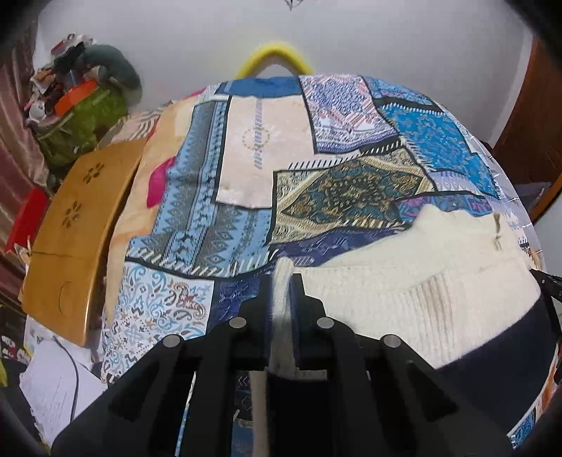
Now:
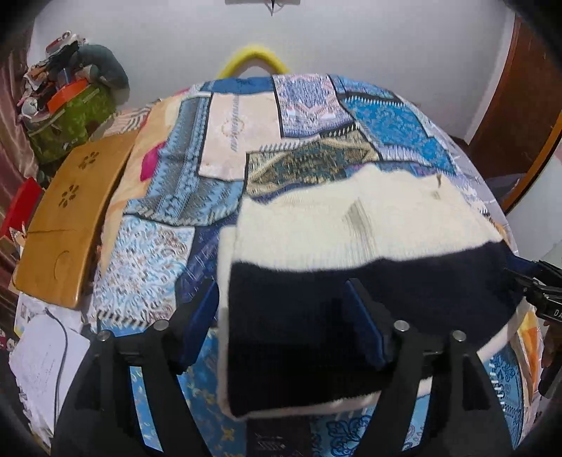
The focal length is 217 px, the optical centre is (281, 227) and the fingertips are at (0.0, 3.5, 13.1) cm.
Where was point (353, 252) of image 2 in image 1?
[429, 348]
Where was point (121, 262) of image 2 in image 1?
[127, 324]
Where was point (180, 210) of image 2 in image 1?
[194, 253]
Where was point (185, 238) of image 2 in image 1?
[202, 295]
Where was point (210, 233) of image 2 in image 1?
[233, 289]
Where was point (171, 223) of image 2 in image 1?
[185, 272]
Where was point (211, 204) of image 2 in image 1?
[233, 245]
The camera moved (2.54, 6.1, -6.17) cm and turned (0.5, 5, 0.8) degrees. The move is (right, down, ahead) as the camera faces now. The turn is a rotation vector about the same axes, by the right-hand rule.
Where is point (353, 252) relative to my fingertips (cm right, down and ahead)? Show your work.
In image 1: (429, 348)
Lens distortion: too large to triangulate
Estimated depth ≈ 17.3 cm
Right of the camera ≈ 6.1 cm
Down from the camera ≈ 2.1 cm
From the fingertips = (right, down, depth) − fingertips = (6.1, 2.1, 17.3) − (0.0, 3.5, 13.1) = (6.1, -1.4, 4.2) cm
Is that point where the fingertips would close? no
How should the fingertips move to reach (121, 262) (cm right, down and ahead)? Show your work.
In image 1: (127, 324)
Lens distortion: too large to triangulate
Estimated depth ≈ 21.3 cm
Right of the camera ≈ -19.9 cm
Down from the camera ≈ 4.4 cm
From the fingertips = (right, down, depth) − fingertips = (-19.9, 4.4, 21.3) − (0.0, 3.5, 13.1) = (-19.9, 0.9, 8.2) cm
Is that point where the fingertips would close? no
